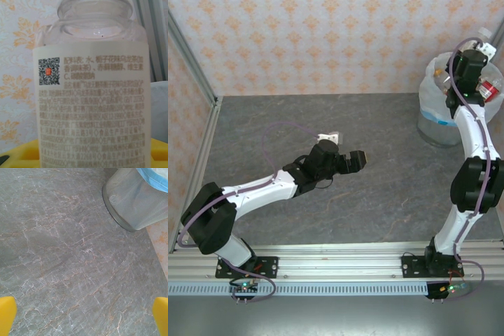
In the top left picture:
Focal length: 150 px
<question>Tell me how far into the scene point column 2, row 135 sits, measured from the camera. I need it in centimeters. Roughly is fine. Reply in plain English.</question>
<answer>From where the picture was taken, point column 2, row 135 is about 30 cm away.</answer>
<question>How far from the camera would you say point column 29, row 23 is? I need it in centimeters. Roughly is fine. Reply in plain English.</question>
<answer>Point column 29, row 23 sits 24 cm from the camera.</answer>
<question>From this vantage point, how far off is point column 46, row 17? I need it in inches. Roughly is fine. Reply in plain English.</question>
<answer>Point column 46, row 17 sits 9 in from the camera.</answer>
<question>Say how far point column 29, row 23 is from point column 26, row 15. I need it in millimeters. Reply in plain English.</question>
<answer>The distance of point column 29, row 23 from point column 26, row 15 is about 11 mm.</answer>
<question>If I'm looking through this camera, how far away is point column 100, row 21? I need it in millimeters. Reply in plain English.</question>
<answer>Relative to the camera, point column 100, row 21 sits at a depth of 64 mm.</answer>
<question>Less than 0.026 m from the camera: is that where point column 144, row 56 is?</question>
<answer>No.</answer>
